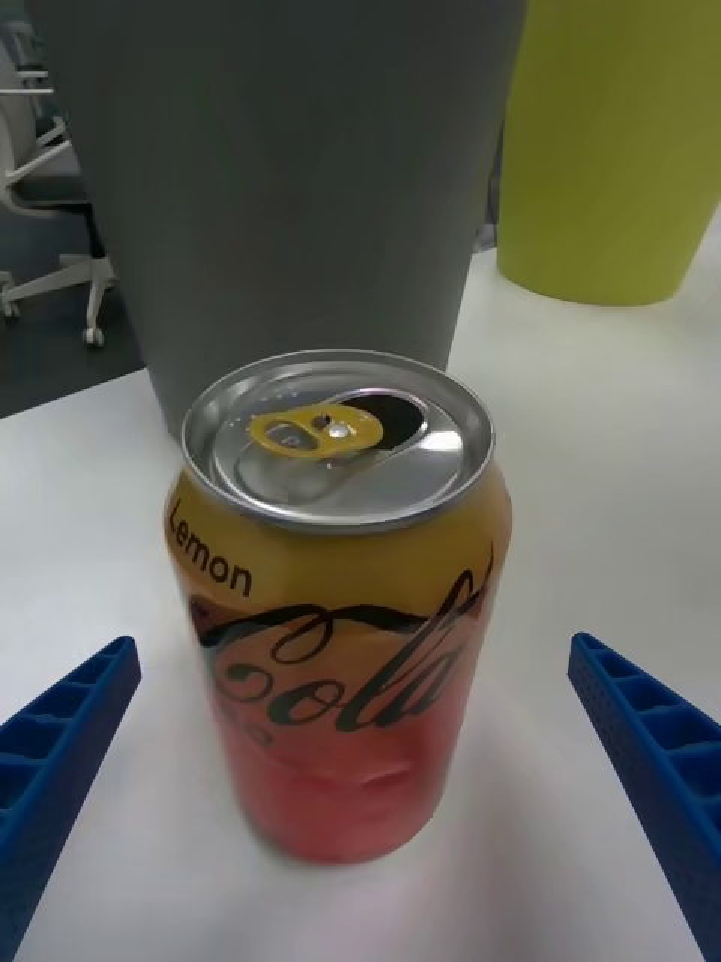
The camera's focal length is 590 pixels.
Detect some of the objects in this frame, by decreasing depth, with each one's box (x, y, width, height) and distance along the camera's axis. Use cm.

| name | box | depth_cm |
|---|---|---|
| yellow-green pot | [499, 0, 222, 305] | 40.1 |
| dark gray pot | [29, 0, 495, 431] | 19.5 |
| soda can | [165, 350, 346, 513] | 8.8 |

